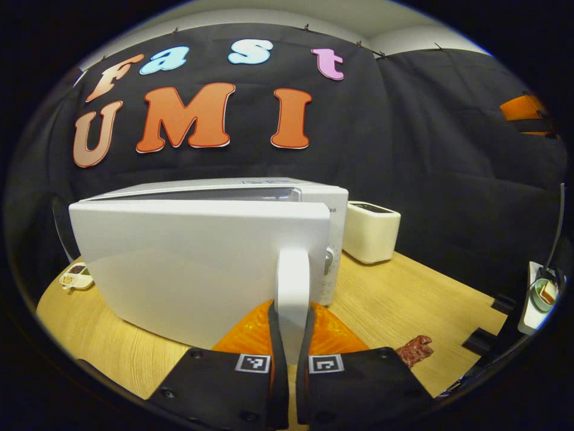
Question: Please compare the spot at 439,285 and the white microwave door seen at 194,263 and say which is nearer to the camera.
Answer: That's the white microwave door seen at 194,263.

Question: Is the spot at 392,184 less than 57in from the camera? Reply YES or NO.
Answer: YES

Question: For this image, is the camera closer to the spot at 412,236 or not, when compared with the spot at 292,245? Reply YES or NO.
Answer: NO

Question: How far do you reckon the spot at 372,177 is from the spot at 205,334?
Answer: Around 36.5in, point to point.

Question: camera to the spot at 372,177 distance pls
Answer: 33.5in or so.

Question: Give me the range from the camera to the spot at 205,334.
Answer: 6.5in.

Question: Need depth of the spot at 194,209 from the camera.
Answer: Close to 5.3in.

